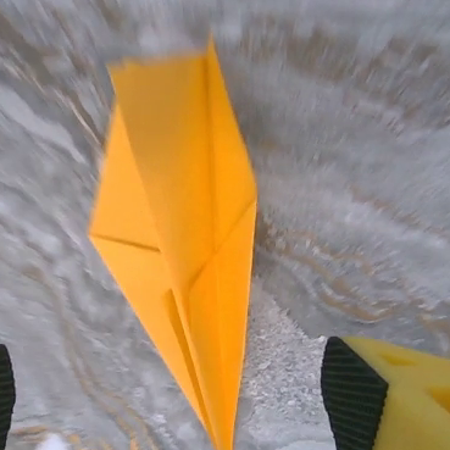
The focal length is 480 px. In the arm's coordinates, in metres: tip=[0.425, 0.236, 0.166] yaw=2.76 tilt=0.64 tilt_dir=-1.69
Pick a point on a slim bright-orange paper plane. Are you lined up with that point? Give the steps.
Slim bright-orange paper plane: at (184, 256)
Spot straight below the gripper: (220, 307)
Gap right in the image ≈ -0.015 m
Gap up in the image ≈ 0.024 m
Image right, in the arm's axes = (cos(yaw), sin(yaw)) = (cos(2.76), sin(2.76)) = (-0.928, 0.372)
Image up, in the arm's axes = (-sin(yaw), cos(yaw)) = (-0.372, -0.928)
Move = gap right × image right + gap up × image up = -0.015 × (-0.928, 0.372) + 0.024 × (-0.372, -0.928) = (0.005, -0.028) m
Goal = tip + move = (0.425, 0.236) + (0.005, -0.028) = (0.430, 0.208) m
Length of the move = √(0.005² + (-0.028)²) = 0.028 m
Lined up (within 0.02 m)? 0.028 ≥ 0.02, so no
